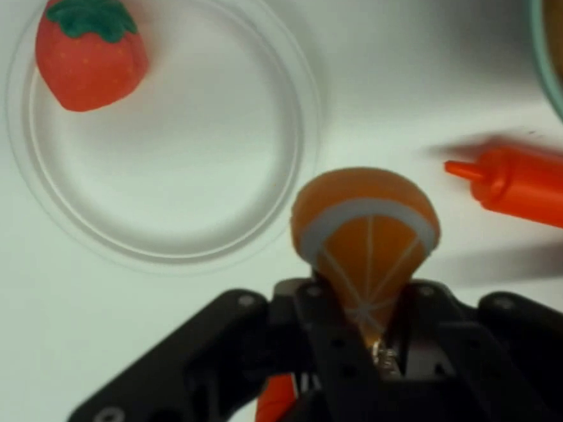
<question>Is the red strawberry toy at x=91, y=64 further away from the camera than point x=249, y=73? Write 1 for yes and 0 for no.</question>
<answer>0</answer>
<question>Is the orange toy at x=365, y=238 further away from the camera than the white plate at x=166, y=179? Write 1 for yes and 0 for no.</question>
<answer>0</answer>
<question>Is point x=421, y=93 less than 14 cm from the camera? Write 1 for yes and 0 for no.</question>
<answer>0</answer>
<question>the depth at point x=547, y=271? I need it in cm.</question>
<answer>About 29.4 cm.</answer>
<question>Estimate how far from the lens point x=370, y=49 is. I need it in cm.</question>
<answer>About 24.6 cm.</answer>
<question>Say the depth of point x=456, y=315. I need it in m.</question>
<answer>About 0.117 m.</answer>
